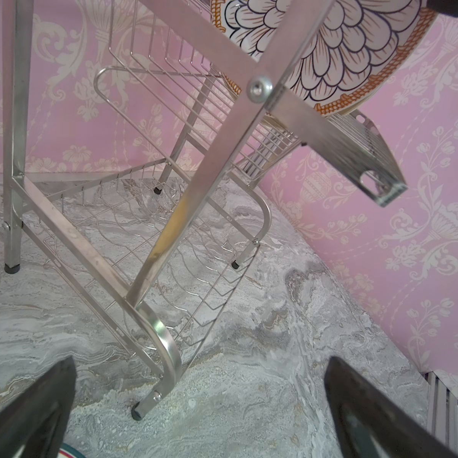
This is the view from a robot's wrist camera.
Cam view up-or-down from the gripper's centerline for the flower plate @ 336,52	up
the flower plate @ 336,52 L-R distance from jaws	0.14 metres right
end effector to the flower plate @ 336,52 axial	0.24 metres
